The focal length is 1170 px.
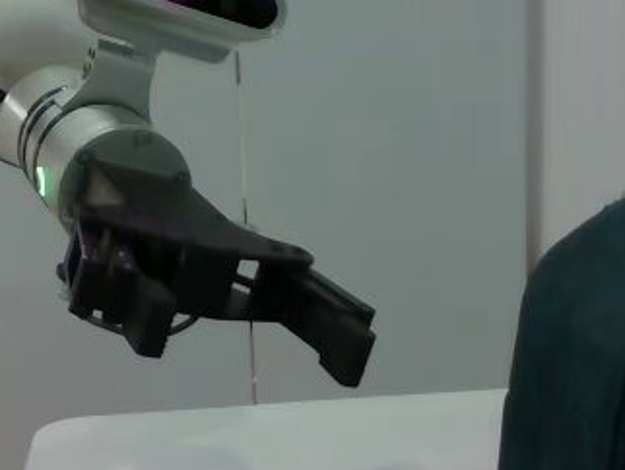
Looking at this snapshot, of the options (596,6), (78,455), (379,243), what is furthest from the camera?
(379,243)

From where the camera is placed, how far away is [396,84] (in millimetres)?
1416

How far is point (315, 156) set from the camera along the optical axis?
1.44 meters

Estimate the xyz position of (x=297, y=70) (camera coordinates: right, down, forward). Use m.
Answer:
(-0.018, -0.198, 1.413)

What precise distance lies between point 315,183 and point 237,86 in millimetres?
154

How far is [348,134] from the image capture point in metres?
1.43

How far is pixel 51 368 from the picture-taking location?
5.013 ft

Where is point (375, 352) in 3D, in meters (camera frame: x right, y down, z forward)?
(0.081, 0.151, 1.509)

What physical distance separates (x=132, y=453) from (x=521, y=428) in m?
0.34

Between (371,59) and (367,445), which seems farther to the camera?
(371,59)

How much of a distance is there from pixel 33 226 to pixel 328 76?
42.2cm

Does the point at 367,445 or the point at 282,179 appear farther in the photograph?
the point at 282,179

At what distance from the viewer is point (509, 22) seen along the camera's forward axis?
139.8 centimetres

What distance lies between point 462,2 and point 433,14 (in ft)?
0.12

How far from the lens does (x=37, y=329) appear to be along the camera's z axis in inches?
59.73

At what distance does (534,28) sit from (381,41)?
7.14 inches

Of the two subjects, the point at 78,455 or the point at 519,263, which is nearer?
the point at 78,455

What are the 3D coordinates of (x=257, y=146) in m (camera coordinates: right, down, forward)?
(-0.068, -0.109, 1.440)

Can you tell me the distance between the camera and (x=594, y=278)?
373 mm

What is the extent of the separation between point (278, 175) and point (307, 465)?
0.81 m

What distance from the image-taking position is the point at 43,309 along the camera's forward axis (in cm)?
151.3

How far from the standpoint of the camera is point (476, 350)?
4.925ft

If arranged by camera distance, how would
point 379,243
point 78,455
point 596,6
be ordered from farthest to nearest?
point 379,243 > point 596,6 > point 78,455
